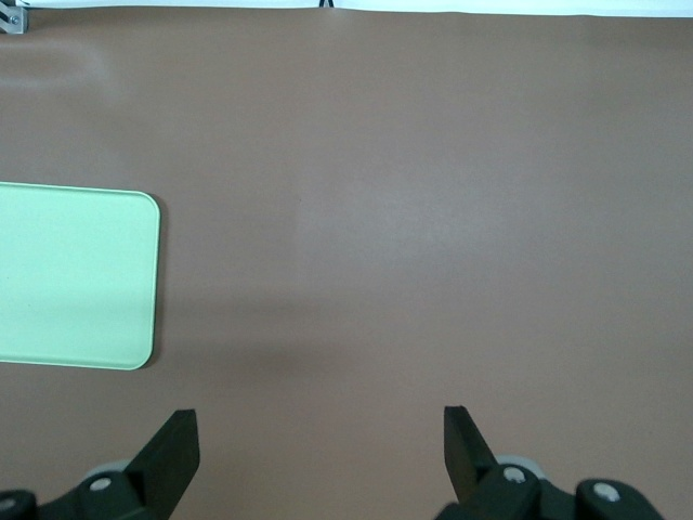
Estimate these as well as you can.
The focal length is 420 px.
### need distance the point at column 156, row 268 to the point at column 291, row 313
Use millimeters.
215 millimeters

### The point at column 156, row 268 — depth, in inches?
24.7 inches

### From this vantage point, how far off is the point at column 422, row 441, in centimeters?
63.6 centimeters

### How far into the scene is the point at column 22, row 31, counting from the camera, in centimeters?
61.4 centimeters

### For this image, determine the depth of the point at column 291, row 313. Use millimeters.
631 millimeters

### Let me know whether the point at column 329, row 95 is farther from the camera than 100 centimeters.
No

